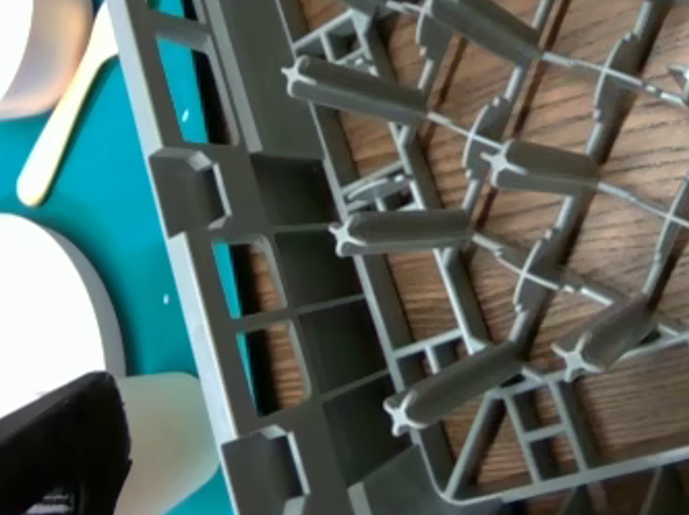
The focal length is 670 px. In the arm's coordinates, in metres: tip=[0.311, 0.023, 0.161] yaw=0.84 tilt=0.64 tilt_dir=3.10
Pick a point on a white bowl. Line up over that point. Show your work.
White bowl: at (1, 13)
Where the gripper would land: (589, 314)
Offset right in the image: about -0.322 m
Offset up in the image: about 0.126 m
Image right, in the arm's axes = (cos(yaw), sin(yaw)) = (cos(0.84), sin(0.84)) = (0.667, 0.745)
Image up, in the arm's axes = (-sin(yaw), cos(yaw)) = (-0.745, 0.667)
Move = offset right * image right + offset up * image up = -0.322 * (0.667, 0.745) + 0.126 * (-0.745, 0.667) = (-0.309, -0.156) m
New position = tip + move = (0.311, 0.023) + (-0.309, -0.156) = (0.002, -0.133) m
Length of the move = sqrt((-0.309)^2 + (-0.156)^2) = 0.346 m
Already lined up (within 0.02 m)? 0.346 >= 0.02, so no
